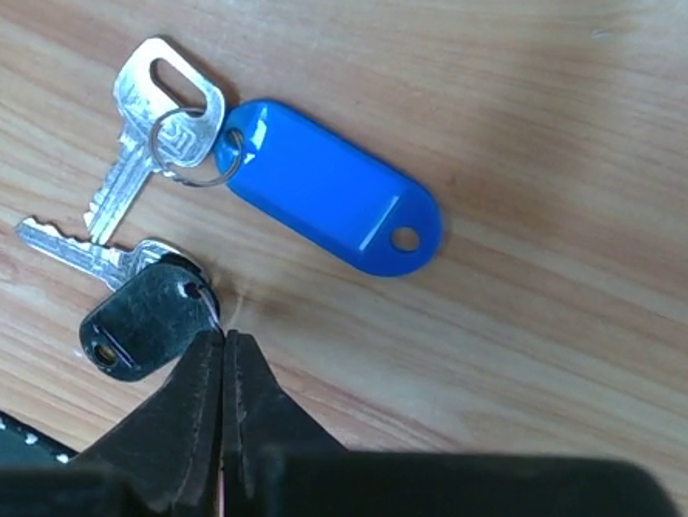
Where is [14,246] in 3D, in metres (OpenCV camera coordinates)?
(-0.086, -0.003, 0.162)

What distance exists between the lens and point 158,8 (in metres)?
0.126

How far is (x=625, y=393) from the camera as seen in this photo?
0.142m

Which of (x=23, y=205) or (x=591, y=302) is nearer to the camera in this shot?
(x=591, y=302)

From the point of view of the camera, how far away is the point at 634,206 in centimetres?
12.5

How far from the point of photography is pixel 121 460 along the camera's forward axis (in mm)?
75

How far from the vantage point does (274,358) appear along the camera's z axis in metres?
0.158

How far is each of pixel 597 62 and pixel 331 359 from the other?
80 millimetres

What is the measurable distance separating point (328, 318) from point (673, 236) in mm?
66

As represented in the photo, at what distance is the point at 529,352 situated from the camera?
0.142 m

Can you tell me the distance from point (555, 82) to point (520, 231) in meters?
0.028

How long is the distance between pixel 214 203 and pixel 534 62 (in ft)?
0.221

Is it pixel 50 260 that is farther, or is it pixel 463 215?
pixel 50 260

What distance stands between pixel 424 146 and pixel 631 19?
0.121 ft

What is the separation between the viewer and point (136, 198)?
0.146 meters

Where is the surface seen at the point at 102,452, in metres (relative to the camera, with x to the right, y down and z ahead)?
(-0.030, 0.024, 0.078)

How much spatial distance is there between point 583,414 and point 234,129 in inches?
3.62

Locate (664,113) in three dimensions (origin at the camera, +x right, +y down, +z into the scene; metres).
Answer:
(0.050, -0.023, 0.117)

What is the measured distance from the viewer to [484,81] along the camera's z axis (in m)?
0.120

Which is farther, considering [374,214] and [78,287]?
[78,287]

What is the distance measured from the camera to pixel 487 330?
5.59 inches
